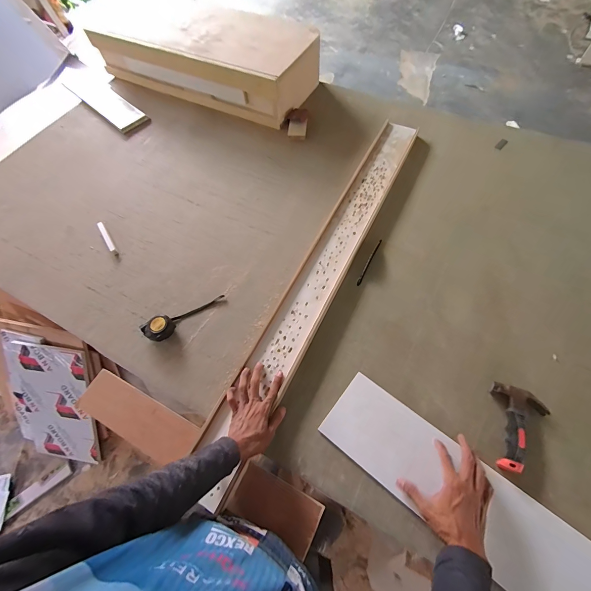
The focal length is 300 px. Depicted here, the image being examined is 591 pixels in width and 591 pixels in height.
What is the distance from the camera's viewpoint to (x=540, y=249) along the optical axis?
0.783 meters

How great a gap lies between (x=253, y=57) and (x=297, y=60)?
5.71 inches

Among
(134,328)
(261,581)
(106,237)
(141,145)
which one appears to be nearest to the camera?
(261,581)

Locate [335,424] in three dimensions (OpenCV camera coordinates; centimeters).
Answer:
(8.1, 26.4, 61.9)

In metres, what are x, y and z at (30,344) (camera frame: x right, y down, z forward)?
(-1.023, 0.188, 1.169)

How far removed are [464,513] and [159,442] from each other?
571 millimetres

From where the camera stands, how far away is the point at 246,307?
29.79 inches

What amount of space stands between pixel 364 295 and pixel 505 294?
0.339 m

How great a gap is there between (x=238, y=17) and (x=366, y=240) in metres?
0.837

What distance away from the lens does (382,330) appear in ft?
2.348

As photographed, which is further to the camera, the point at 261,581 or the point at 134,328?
the point at 134,328

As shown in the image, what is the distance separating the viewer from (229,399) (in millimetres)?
611

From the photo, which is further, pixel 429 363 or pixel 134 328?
pixel 134 328

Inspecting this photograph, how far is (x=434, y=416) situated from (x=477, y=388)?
0.117 meters

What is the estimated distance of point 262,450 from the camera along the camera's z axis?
1.841 feet

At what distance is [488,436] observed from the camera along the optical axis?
59.0 centimetres

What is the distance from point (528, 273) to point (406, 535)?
0.664 m

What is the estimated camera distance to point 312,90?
3.679ft

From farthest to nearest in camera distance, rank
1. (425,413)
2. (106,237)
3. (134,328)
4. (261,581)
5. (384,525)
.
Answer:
(106,237) > (134,328) > (425,413) > (384,525) > (261,581)

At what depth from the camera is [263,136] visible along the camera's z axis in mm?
1024

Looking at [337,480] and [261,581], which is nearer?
[261,581]

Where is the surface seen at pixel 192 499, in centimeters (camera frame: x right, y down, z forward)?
(-15.7, 31.3, 46.4)

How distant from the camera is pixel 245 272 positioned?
31.52 inches
